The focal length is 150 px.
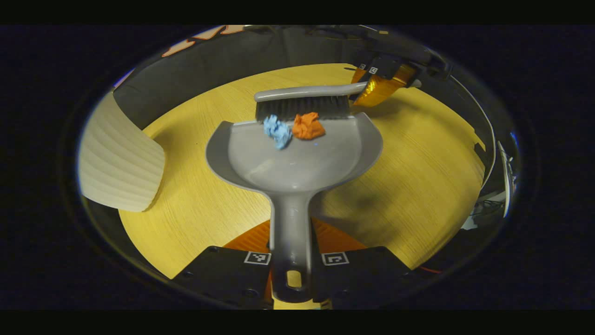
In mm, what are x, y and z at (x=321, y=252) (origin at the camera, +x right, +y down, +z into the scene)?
(15, 61, 79)

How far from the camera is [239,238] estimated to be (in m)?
0.094

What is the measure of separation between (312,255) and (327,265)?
1.7 cm

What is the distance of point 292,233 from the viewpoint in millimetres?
110

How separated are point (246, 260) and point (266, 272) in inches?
0.60

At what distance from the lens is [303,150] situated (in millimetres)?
205

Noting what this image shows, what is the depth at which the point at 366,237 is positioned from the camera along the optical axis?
15.4 cm

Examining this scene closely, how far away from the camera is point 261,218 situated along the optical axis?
17.3 cm

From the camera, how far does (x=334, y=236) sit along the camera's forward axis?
0.327ft

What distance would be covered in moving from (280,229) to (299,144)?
0.140m

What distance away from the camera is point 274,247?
0.089 meters

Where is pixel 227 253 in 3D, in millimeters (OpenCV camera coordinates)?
(-43, 58, 68)

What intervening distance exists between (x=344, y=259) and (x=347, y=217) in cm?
11.3

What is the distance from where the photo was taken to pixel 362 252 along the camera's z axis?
0.226ft

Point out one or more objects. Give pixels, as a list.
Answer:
- grey dustpan (293, 160)
- yellow wooden desktop (418, 177)
